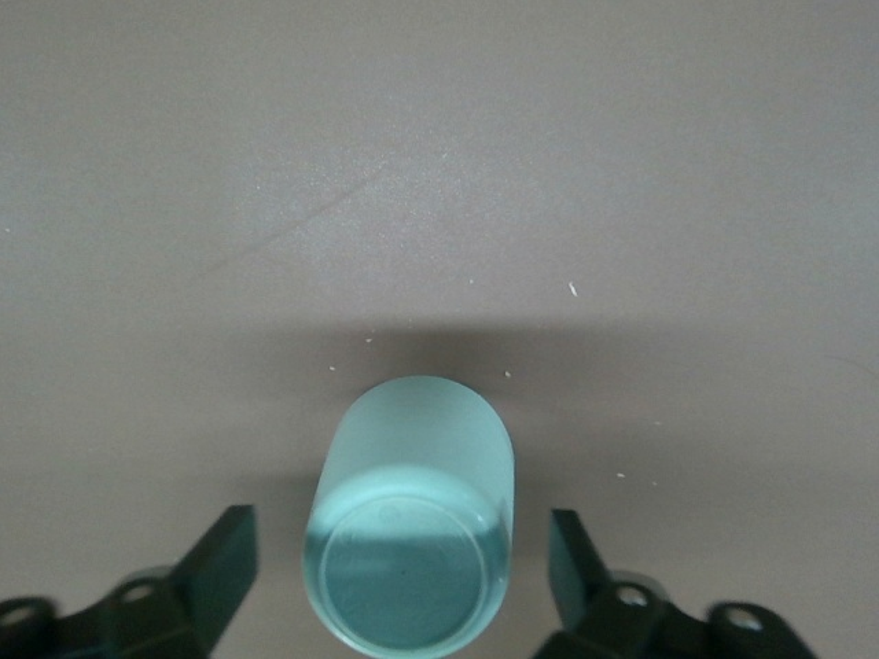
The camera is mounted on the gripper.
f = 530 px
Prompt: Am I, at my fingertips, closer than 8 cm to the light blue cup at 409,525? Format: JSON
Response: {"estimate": true}

